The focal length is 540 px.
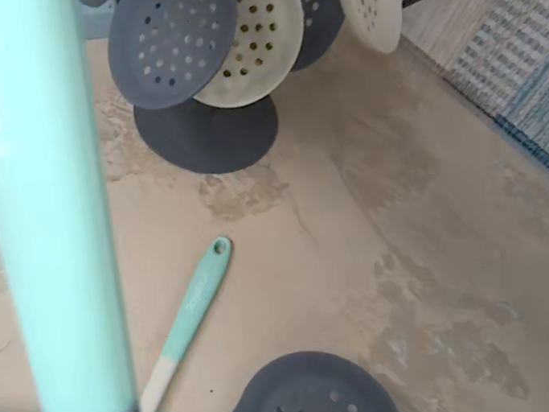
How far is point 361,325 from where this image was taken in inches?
17.81

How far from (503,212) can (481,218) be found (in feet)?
0.076

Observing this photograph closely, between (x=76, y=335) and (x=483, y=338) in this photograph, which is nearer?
(x=76, y=335)

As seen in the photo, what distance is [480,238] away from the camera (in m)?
0.529

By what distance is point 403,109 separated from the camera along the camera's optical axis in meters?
0.599

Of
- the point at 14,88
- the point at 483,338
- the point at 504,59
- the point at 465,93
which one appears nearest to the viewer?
the point at 14,88

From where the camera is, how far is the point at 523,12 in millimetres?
588

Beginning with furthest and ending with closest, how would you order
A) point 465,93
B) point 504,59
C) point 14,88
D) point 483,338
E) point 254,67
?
point 465,93, point 504,59, point 483,338, point 254,67, point 14,88

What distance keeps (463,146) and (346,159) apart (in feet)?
0.397

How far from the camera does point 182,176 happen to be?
48.4cm

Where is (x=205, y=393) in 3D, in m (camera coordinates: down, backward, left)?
(0.122, -0.390, 0.051)

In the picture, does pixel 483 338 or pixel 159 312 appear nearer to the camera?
pixel 159 312

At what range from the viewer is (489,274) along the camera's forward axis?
0.509 m

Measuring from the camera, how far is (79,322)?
0.194ft

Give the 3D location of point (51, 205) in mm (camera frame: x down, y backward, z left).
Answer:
(0, -54, 24)

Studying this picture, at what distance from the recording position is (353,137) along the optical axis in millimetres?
561

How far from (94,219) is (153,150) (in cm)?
44.6

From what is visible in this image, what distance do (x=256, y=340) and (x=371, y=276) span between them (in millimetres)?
113

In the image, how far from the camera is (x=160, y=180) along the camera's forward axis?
1.557 feet

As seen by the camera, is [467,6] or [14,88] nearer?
[14,88]

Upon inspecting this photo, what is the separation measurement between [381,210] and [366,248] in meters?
0.043

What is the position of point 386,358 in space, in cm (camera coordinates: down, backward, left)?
(10.4, -44.3, -7.5)

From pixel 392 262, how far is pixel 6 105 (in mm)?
459
